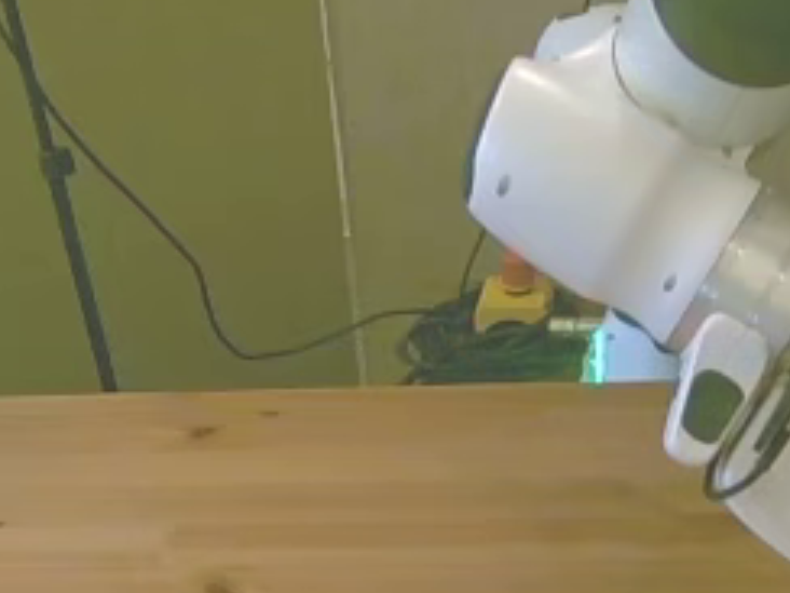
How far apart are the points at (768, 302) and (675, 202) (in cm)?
6.1
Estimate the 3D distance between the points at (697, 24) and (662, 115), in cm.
7.0
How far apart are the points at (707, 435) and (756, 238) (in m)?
0.090
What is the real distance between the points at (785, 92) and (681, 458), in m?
0.167
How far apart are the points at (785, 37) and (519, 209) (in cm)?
13.4
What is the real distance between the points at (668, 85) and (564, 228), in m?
0.079
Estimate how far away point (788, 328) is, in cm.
56.4
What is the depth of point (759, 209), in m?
0.572
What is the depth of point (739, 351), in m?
0.570
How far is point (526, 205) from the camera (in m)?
0.578
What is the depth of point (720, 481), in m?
0.588
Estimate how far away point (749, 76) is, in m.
0.546
